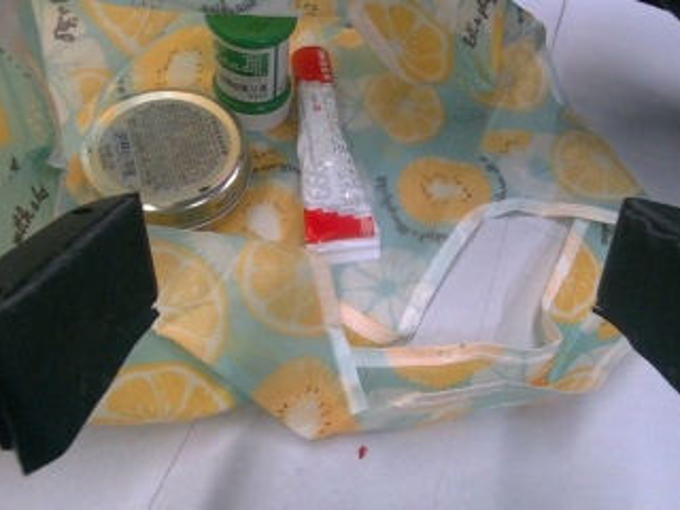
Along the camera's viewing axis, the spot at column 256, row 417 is 17 cm out.
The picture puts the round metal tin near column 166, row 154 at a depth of 20 cm.
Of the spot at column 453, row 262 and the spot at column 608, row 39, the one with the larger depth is the spot at column 608, row 39.
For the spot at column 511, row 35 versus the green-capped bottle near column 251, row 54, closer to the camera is the green-capped bottle near column 251, row 54.
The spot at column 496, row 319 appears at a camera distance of 21 cm.
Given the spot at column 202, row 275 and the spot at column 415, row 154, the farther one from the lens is the spot at column 415, row 154.
